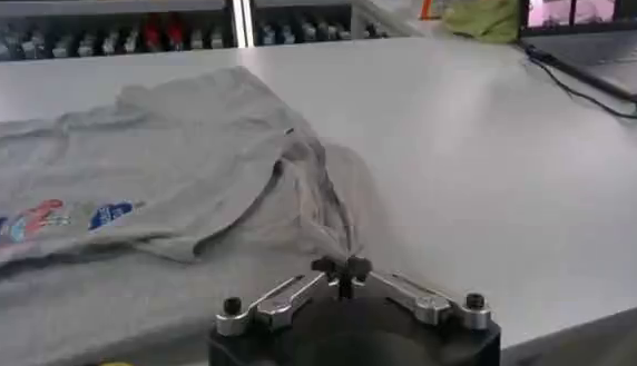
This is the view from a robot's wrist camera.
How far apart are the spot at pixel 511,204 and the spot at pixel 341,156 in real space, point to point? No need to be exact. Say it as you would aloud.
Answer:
one hundred seventy-one millimetres
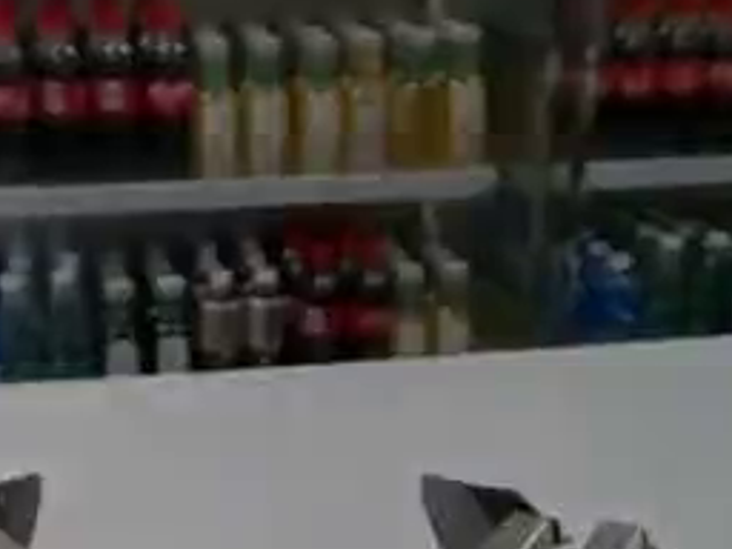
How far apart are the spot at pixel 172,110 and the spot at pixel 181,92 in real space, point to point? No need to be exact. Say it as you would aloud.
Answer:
twenty-six millimetres
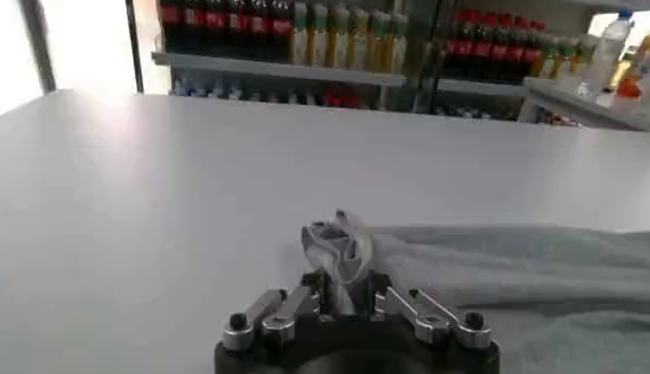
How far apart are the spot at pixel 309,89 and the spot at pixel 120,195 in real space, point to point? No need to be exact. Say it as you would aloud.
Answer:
one thousand three hundred three millimetres
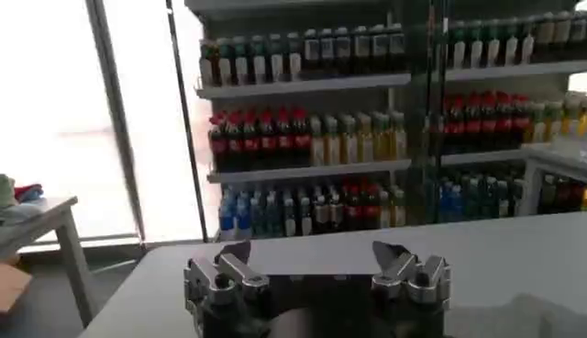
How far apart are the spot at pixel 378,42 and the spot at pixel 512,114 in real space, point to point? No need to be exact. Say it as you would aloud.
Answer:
six hundred seventy-two millimetres
